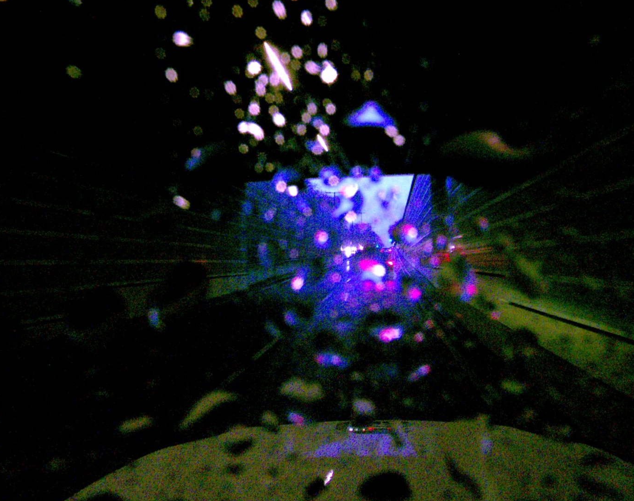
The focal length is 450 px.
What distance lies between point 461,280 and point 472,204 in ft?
9.71

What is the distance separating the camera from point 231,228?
60.0 ft

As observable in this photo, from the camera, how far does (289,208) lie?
29.8 metres

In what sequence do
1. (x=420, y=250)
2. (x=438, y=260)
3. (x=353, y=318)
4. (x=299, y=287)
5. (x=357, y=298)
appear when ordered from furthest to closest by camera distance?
(x=420, y=250), (x=299, y=287), (x=438, y=260), (x=357, y=298), (x=353, y=318)

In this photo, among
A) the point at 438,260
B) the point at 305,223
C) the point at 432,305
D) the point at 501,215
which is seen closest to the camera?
the point at 501,215

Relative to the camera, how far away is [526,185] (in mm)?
7135

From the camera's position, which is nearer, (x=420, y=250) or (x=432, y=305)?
(x=432, y=305)

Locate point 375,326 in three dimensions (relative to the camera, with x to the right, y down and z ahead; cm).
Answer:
(120, 156, 920)

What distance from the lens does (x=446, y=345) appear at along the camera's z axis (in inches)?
289

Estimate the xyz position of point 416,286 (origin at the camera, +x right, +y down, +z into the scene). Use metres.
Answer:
(4.34, 1.55, 19.23)

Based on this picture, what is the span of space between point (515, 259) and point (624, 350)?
380 centimetres

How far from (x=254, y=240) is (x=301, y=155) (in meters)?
7.04

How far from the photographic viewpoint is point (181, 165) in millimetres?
14063

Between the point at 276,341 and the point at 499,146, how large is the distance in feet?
18.8

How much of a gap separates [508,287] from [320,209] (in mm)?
34834

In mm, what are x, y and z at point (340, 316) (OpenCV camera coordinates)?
(569, 1571, 10752)

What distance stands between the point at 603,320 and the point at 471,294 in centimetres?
741

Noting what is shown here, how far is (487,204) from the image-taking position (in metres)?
9.93

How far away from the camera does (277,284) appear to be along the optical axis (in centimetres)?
2219

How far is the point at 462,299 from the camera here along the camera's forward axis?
13.4m

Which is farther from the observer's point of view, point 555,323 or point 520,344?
point 520,344

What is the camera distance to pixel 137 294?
455 inches

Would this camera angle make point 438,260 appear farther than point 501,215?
Yes
